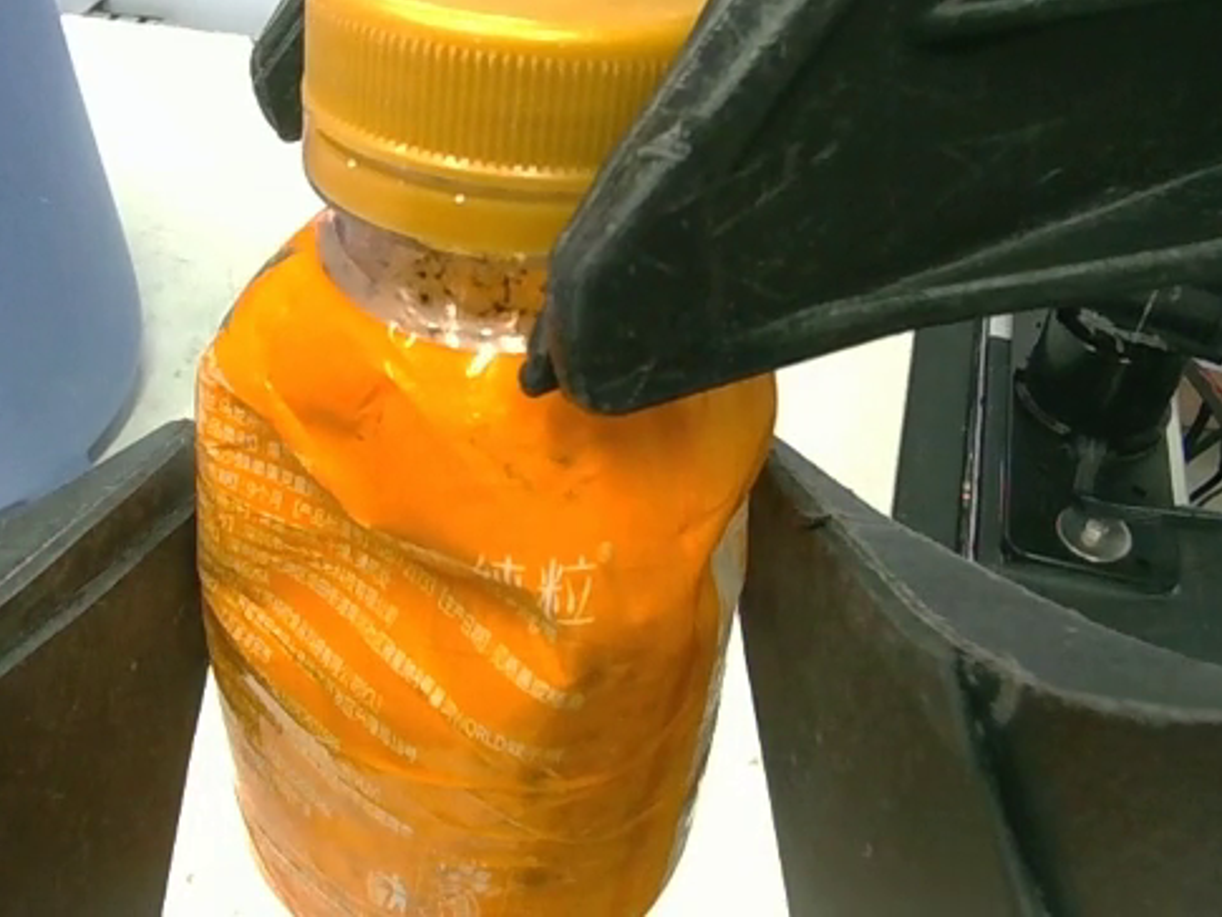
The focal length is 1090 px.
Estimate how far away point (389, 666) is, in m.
0.103
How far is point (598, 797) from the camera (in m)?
0.105
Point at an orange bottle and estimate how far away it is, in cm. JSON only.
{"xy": [457, 666], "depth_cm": 9.9}
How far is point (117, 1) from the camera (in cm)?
95.6
